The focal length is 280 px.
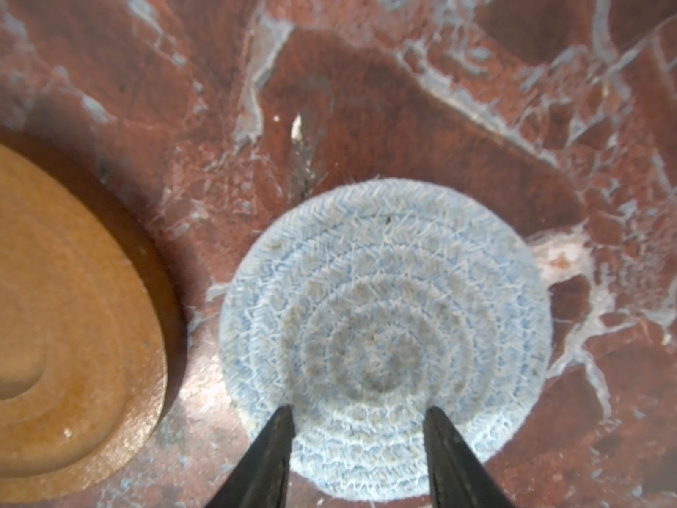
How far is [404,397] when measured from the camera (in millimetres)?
93

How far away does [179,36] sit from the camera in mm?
72

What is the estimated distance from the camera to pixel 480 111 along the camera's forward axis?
7.6 centimetres

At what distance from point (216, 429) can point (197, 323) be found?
40mm

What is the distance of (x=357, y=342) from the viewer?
88mm

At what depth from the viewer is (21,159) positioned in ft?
0.230

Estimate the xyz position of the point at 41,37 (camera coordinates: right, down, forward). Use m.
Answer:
(-0.070, -0.048, 0.072)

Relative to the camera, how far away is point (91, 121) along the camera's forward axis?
0.077m

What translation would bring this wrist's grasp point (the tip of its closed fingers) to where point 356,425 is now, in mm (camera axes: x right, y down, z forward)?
(2, 3, 3)

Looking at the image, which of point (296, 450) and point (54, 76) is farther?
point (296, 450)

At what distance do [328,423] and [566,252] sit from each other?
93 millimetres

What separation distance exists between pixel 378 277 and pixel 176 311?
0.061 m

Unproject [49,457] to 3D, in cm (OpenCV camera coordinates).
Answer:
(-9.1, 6.0, 9.5)

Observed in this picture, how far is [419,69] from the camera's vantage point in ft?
0.240

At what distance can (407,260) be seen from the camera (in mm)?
80

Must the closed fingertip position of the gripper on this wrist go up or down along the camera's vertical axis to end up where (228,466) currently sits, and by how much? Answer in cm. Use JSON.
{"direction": "down", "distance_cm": 2.3}

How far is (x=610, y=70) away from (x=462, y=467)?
102 mm

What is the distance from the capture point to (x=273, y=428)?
0.081 m

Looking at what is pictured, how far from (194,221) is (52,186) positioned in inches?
1.18

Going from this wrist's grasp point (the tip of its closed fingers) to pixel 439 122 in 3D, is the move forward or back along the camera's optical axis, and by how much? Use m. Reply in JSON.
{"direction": "back", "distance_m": 0.017}

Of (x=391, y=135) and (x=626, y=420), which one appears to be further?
(x=626, y=420)

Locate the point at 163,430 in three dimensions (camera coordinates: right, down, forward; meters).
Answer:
(-0.061, 0.058, 0.104)

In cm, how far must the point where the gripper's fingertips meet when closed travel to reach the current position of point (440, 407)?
3.0
